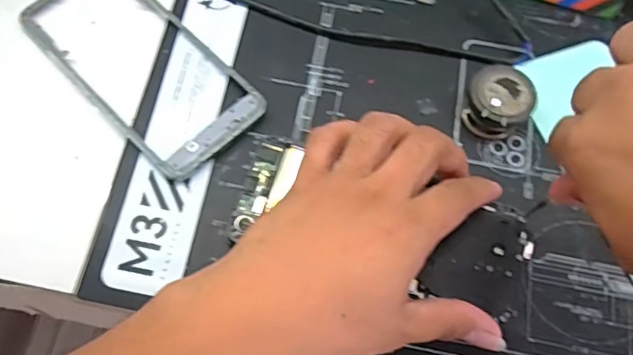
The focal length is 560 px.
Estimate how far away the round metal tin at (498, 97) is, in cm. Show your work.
Edges: (465, 102), (536, 102)
Physical size ≈ 4.3 cm
Apparent size = 536 - 465 = 71 px
Distance = focal length * physical size / apparent size = 560 * 4.3 / 71 = 33.9 cm
